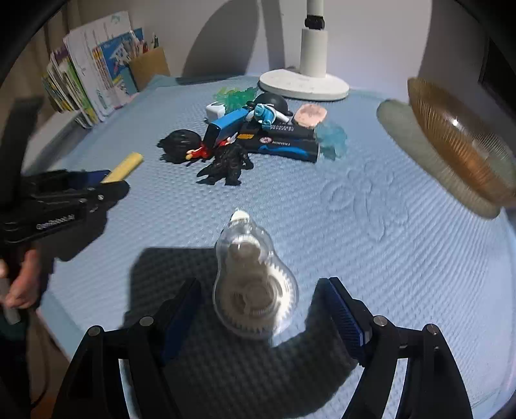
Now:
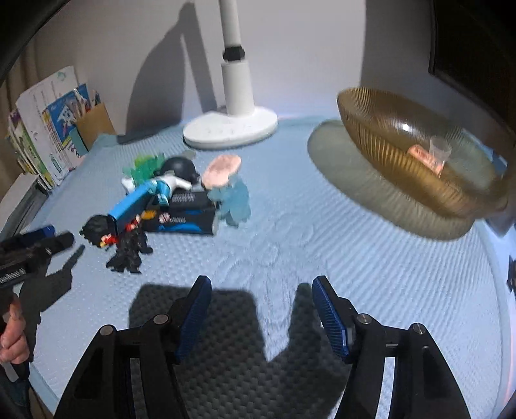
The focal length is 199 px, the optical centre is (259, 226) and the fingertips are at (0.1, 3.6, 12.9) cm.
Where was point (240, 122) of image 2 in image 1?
[317, 83]
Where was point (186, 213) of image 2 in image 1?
[289, 139]
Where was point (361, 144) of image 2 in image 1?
[428, 122]
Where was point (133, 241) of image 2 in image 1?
[238, 152]
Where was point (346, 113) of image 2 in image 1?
[417, 95]
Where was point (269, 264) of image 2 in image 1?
[366, 193]
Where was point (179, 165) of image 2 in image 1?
[274, 100]
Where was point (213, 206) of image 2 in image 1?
[314, 139]
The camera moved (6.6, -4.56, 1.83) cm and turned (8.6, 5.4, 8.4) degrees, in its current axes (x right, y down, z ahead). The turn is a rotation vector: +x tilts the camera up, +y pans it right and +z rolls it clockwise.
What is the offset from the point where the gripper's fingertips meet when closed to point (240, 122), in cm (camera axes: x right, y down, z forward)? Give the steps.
Match in image 1: (317, 83)
Lens distortion: too large to triangulate
Depth by eye ~ 28.1 cm
Right of the camera ~ -3.0 cm
Down from the camera ~ -16.2 cm
From the fingertips = (right, down, depth) - fingertips = (-3.0, -16.2, 28.1) - (0.1, 3.6, 12.9) = (-3.1, -19.8, 15.2) cm
Between the fingers? no
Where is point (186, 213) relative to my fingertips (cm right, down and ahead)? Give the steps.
Match in image 1: (289, 139)
Lens distortion: small
Without the rotation = (289, 139) rotated by (-8.6, -5.4, -8.4) degrees = (259, 171)
Shift in x = 259 - 186 = 73 px
Pixels from centre = 259 - 259 = 0 px
Depth = (focal length * move right - pixels from centre * move ahead) / shift = (199 * 6.6 - 0 * 1.83) / 73 = (1313.4 - 0) / 73 = 1313.4 / 73 = 18.0 cm
Right of the camera ~ -6.9 cm
Down from the camera ~ -1.3 cm
From the fingertips = (right, down, depth) - fingertips = (-6.9, -1.3, 18.0) - (0.1, 3.6, 12.9) = (-7.0, -4.9, 5.1) cm
Between the fingers? no
